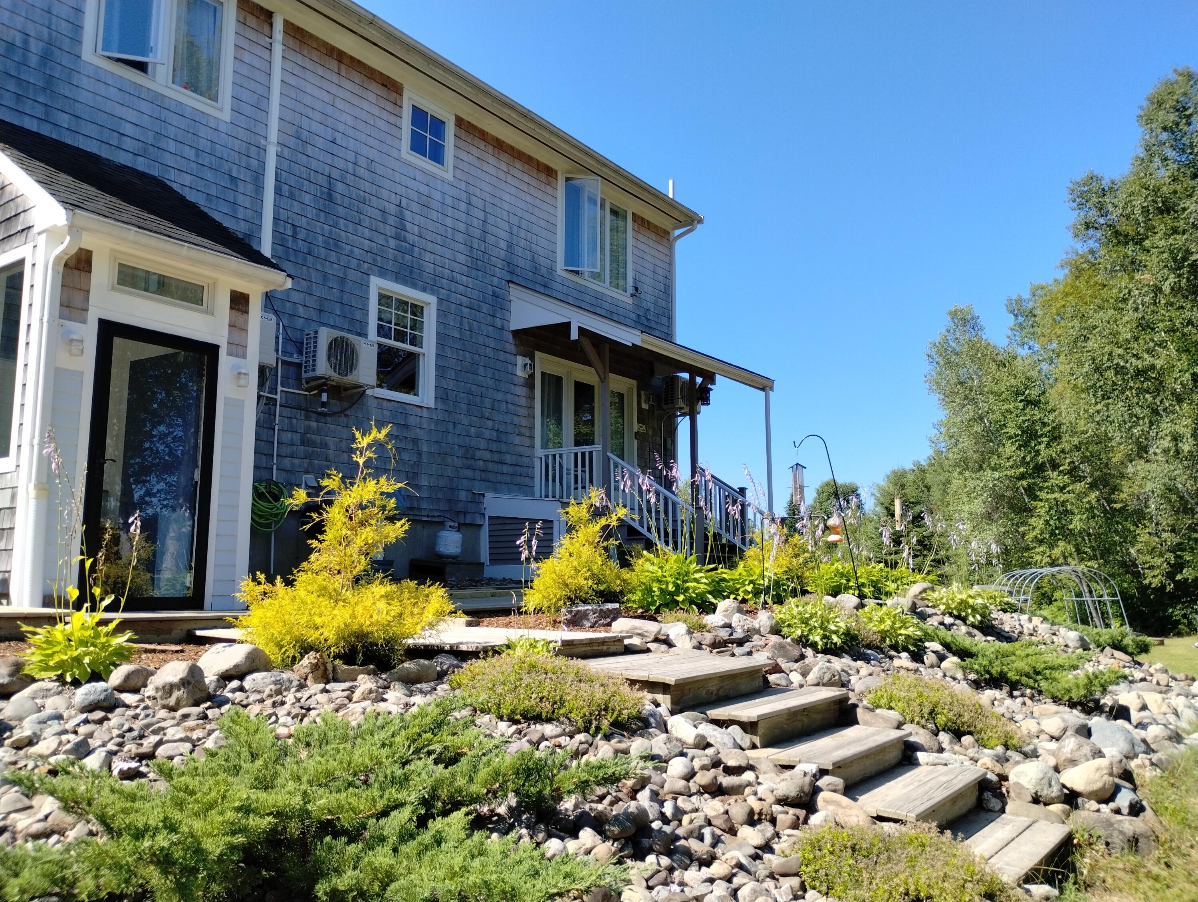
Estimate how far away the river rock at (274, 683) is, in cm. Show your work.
Edge pixels: (242, 681), (303, 682)
Real size ≈ 28.3 cm
Apparent size = √((303 − 242)² + (682 − 681)²) = 61 px
Focal length ≈ 970 px
Distance from the camera = focal length × real size ÷ apparent size = 970 × 28.3 ÷ 61 = 450.0 cm
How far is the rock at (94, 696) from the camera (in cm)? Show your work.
Edge pixels: (73, 696), (115, 696)
Real size ≈ 17.3 cm
Apparent size = 115 − 73 = 42 px
Distance from the camera = focal length × real size ÷ apparent size = 970 × 17.3 ÷ 42 = 399.5 cm
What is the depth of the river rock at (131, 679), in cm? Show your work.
Edge pixels: (110, 674), (154, 674)
Real size ≈ 19.7 cm
Apparent size = 154 − 110 = 44 px
Distance from the camera = focal length × real size ÷ apparent size = 970 × 19.7 ÷ 44 = 434.3 cm
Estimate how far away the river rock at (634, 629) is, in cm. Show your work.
Edge pixels: (611, 625), (664, 635)
Real size ≈ 35.8 cm
Apparent size = √((664 − 611)² + (635 − 625)²) = 54 px
Distance from the camera = focal length × real size ÷ apparent size = 970 × 35.8 ÷ 54 = 643.1 cm
